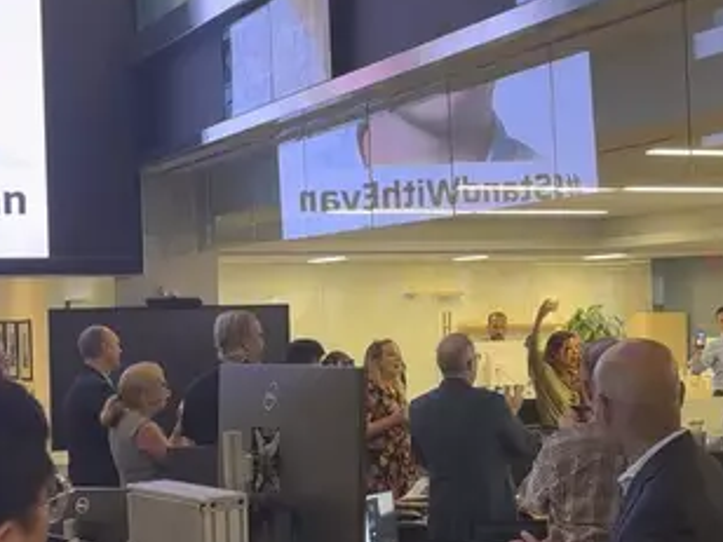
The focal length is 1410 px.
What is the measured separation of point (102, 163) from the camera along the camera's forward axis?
31.3 feet

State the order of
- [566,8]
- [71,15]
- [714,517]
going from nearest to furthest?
[714,517]
[566,8]
[71,15]

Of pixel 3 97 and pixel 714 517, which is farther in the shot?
pixel 3 97

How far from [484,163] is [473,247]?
1.83 m

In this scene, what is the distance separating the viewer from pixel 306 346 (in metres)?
7.58

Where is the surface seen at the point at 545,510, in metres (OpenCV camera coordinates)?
(0.65, 0.84, 4.99)

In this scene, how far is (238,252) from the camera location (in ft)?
33.9

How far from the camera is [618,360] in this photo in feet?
9.86

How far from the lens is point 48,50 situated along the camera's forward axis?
9281mm

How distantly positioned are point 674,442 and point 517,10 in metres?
3.15

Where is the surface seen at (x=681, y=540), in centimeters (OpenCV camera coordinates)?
(61, 51, 270)

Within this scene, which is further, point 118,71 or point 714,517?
point 118,71

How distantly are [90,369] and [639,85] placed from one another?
3.21 meters

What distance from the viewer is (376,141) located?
24.8ft

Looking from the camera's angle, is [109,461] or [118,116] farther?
[118,116]

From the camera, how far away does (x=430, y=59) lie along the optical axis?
20.8ft

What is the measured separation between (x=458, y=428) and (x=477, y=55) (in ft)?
5.34

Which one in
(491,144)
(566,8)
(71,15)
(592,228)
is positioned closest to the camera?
(566,8)

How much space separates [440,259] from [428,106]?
7.07 feet

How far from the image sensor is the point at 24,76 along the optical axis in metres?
8.69

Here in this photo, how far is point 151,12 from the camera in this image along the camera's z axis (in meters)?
9.61

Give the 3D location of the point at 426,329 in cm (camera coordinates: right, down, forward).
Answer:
(57, 52, 1251)

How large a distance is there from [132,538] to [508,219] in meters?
4.98
